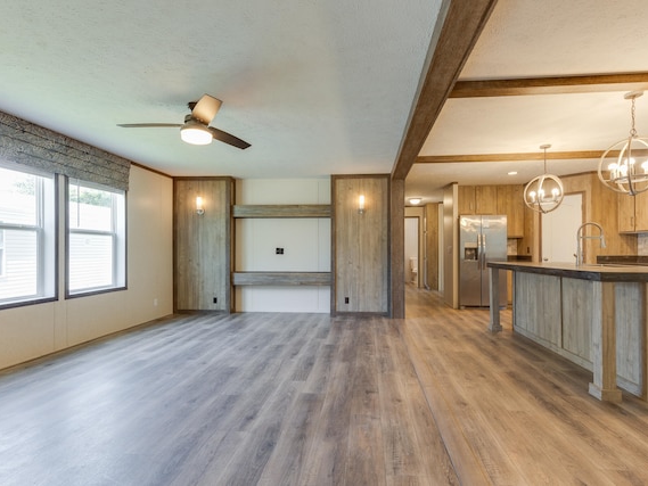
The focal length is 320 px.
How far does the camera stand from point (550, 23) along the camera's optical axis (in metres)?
1.92

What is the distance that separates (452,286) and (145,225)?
18.5ft

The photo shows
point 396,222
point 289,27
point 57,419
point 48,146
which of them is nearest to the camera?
point 289,27

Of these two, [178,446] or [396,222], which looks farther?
[396,222]

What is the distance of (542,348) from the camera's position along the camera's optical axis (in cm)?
364

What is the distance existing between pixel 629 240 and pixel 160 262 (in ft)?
25.7

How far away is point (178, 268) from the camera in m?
5.90

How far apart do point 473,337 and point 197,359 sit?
11.0ft

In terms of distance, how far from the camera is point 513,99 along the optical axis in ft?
9.57

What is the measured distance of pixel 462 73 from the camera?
8.25 feet

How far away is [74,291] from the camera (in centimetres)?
410

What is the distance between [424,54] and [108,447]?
3.10 m

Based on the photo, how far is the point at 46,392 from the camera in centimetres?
270

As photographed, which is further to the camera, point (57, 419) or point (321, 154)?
point (321, 154)

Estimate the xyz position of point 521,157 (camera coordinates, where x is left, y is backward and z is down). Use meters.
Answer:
(-2.85, -4.59, -1.23)

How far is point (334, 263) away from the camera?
5.54 meters

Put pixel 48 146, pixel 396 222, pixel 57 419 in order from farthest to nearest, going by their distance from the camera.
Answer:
pixel 396 222 → pixel 48 146 → pixel 57 419

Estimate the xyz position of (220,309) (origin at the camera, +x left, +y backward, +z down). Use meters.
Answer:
(1.83, -5.84, 1.18)

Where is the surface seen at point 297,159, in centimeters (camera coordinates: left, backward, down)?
(37, -475, -121)

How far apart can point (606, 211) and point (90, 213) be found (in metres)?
7.81

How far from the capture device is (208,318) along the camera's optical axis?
5.50 m

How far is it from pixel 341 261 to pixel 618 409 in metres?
3.87

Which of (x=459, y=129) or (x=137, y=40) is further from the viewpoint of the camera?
(x=459, y=129)
